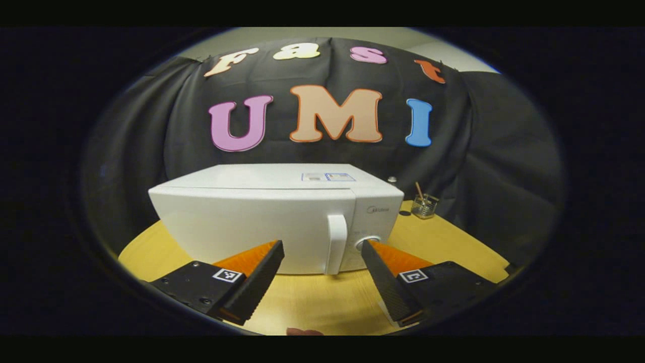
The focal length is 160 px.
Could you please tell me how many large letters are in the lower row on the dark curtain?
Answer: There are three letters in the lower row.
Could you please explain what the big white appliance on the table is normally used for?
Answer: It is normally used for heating or cooking food.
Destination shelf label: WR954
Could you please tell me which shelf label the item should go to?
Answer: Shelf label WR954.
I want to know how far the surface at (245, 281) is from the surface at (209, 247). Measure in mm. Just the number.
Answer: 215
Estimate the real-world distance between the white microwave oven @ (274, 217) and the surface at (336, 110). Measure in mm. Just the number.
Answer: 500
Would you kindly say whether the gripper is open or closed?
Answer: It is open.
